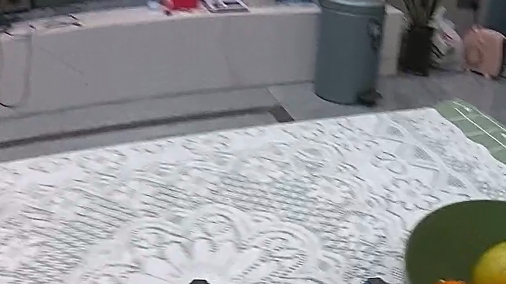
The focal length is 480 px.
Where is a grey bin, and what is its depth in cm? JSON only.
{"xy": [352, 17], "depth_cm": 163.6}
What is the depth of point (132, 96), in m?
1.720
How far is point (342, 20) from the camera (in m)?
1.650
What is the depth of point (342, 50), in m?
1.714
